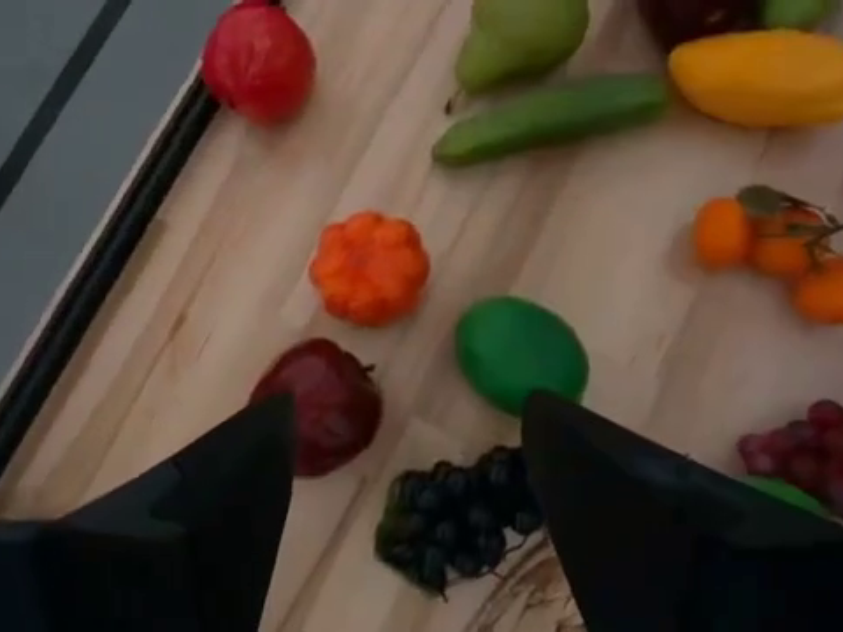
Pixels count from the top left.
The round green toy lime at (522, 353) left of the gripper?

no

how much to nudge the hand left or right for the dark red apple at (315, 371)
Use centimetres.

left: 4.2 centimetres

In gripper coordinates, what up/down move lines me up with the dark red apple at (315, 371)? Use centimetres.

down: 8.8 centimetres

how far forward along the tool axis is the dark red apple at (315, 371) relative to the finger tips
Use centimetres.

21.1 centimetres

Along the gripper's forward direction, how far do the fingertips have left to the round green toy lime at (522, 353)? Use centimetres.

20.5 centimetres

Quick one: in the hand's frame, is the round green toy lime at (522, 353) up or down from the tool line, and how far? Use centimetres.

down: 7.4 centimetres

